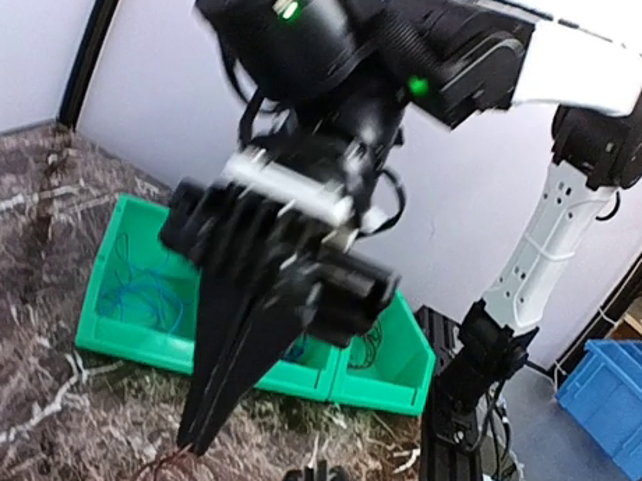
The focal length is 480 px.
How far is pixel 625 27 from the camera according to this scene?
1.893ft

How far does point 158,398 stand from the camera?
38.7 cm

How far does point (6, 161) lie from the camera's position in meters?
0.552

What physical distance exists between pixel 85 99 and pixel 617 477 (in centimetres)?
111.4

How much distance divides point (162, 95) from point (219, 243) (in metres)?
0.730

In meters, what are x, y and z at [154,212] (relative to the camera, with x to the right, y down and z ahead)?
(-0.178, -0.030, 0.490)

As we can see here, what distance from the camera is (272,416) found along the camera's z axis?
434 millimetres

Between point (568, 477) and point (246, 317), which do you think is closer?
point (246, 317)

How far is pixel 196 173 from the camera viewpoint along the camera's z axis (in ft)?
2.604

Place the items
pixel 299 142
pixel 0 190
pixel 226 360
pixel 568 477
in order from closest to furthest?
pixel 226 360 → pixel 299 142 → pixel 0 190 → pixel 568 477

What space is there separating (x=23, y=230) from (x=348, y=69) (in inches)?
17.29

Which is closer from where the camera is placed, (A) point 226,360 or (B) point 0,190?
(A) point 226,360

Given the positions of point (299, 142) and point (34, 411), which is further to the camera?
point (34, 411)

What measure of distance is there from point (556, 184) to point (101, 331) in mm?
436

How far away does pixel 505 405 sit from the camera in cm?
61.1

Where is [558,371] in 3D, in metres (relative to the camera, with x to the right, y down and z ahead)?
(0.428, 0.236, 0.768)

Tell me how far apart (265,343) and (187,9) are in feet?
2.257

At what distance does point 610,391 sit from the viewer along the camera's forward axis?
0.623m

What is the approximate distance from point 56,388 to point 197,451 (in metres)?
0.229

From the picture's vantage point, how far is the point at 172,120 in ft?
2.518

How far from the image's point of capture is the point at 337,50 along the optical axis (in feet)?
0.644

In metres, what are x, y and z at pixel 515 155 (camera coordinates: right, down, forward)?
(0.299, -0.129, 0.687)

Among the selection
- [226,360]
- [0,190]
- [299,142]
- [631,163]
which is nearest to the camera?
[226,360]
